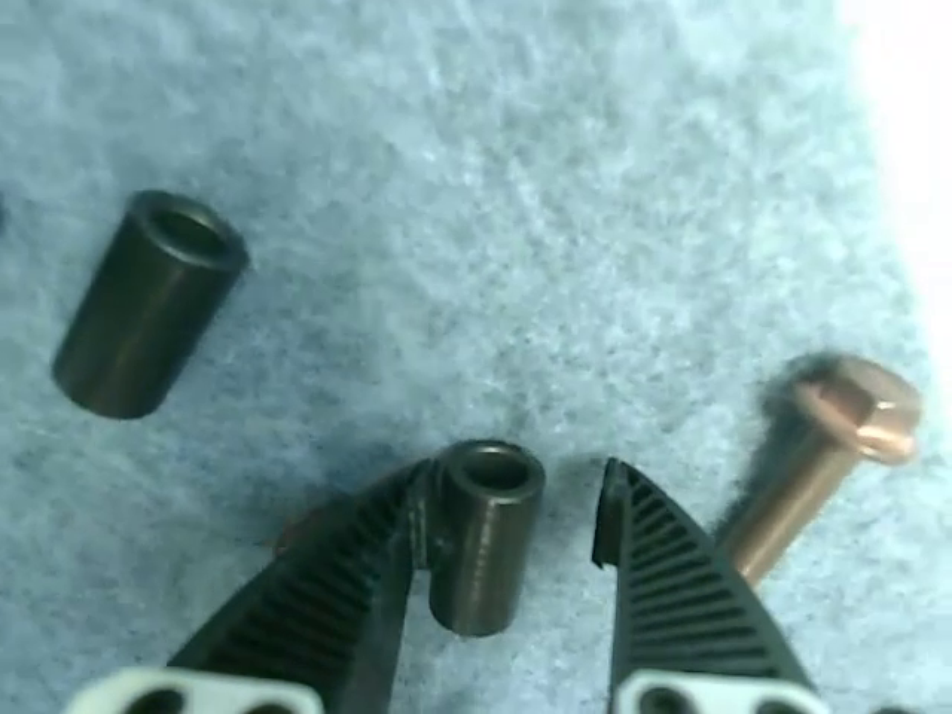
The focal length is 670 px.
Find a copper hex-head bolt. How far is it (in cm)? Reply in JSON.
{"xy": [860, 408], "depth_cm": 10.2}
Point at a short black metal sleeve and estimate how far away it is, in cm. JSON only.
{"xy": [173, 261], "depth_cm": 9.5}
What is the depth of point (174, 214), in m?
0.10
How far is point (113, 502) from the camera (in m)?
0.14
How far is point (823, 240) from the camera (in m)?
0.10
